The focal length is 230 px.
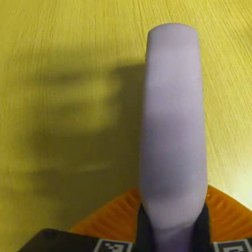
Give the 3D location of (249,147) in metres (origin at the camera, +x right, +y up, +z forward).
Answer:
(0.115, -0.028, 0.191)

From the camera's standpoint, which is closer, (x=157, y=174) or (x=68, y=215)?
(x=157, y=174)

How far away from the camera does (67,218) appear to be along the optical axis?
0.206 meters

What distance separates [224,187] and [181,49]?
0.147m

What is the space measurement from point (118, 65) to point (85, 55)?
0.044m

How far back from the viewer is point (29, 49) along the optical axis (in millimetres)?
260

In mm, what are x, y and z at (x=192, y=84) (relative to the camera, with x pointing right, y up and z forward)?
(37, 26, 119)

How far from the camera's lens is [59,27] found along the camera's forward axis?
0.260 meters

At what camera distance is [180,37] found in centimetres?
12.6

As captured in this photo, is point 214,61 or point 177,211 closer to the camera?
point 177,211

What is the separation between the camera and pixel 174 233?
10.4 cm

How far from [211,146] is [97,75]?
0.470ft

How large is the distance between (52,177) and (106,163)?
0.061 metres

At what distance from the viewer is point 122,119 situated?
21.8 centimetres

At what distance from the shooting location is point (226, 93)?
0.676 feet

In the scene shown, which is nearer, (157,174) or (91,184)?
(157,174)

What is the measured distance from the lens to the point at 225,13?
0.225 metres
